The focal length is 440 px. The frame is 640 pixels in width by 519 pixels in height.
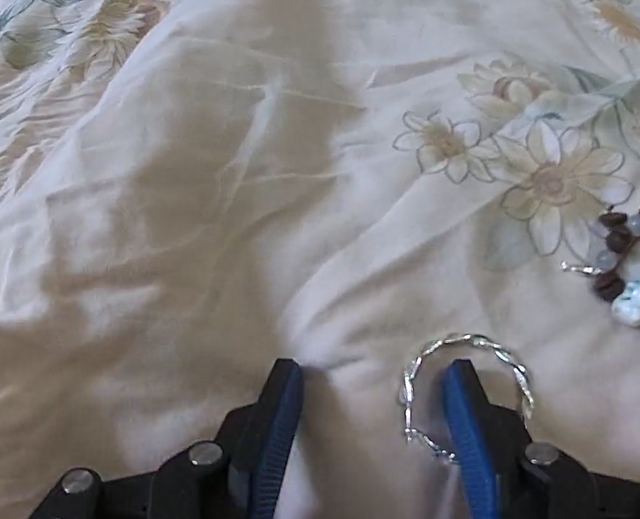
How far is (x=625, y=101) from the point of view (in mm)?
177

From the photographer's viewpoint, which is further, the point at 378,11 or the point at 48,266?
the point at 378,11

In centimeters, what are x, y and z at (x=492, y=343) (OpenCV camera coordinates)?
(4.8, 2.4, 11.7)

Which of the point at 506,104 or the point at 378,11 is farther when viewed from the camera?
the point at 378,11

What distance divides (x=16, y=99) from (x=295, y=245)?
0.184 metres

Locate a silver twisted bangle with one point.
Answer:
(408, 391)

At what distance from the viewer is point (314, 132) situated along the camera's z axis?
157 millimetres

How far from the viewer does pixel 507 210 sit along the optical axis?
14.1 cm

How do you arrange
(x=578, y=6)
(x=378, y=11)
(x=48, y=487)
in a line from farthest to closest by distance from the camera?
1. (x=578, y=6)
2. (x=378, y=11)
3. (x=48, y=487)

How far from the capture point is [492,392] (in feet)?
0.359

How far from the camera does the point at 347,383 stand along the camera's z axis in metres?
0.110

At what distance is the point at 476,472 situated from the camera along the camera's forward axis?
0.075 m

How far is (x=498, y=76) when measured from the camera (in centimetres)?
18.1

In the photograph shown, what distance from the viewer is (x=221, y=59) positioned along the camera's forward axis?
156 millimetres

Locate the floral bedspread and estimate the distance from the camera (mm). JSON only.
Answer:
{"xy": [236, 131], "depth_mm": 143}

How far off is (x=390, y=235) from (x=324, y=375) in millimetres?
49

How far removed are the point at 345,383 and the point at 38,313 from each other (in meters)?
0.084

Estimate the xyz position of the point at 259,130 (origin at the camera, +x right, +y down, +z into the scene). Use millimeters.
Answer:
(-22, -44, 147)

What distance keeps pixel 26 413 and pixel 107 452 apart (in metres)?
0.024
